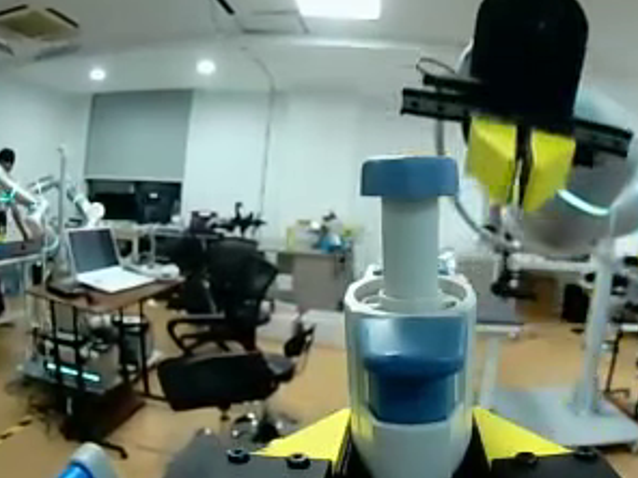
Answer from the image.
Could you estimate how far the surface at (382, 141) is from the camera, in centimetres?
518.2 cm.
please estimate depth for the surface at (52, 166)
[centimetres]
531.6 cm.
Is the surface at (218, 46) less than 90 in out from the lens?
No.
